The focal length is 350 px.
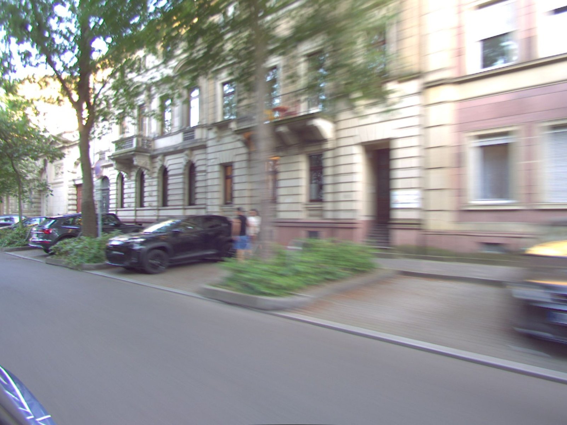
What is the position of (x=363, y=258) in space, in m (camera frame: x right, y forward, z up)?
(1.78, 7.80, -0.99)

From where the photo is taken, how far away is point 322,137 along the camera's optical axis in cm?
1238

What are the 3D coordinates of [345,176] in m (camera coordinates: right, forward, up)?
(2.14, 12.09, 1.20)

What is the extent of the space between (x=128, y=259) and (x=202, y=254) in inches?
86.0

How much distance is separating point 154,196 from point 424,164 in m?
15.3

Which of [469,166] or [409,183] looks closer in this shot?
[469,166]

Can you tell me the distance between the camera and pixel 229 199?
16706 millimetres

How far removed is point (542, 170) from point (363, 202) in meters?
5.12

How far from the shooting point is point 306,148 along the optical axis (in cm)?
1337

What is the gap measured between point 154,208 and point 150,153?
3099mm

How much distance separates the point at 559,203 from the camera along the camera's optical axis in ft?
27.2

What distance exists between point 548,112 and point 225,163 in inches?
477

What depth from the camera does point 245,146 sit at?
14.7 metres

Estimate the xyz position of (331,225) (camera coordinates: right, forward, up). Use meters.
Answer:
(1.72, 12.50, -0.46)

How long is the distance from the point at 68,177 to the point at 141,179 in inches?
410

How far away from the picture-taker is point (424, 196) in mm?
10493

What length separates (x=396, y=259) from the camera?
10387mm

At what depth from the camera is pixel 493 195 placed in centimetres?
974

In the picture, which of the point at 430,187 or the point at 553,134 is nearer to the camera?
the point at 553,134

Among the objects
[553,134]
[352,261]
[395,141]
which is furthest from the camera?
[395,141]

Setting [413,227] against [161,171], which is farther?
[161,171]

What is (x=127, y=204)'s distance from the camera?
22.6m

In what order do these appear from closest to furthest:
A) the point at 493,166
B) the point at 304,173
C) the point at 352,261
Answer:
the point at 352,261 → the point at 493,166 → the point at 304,173
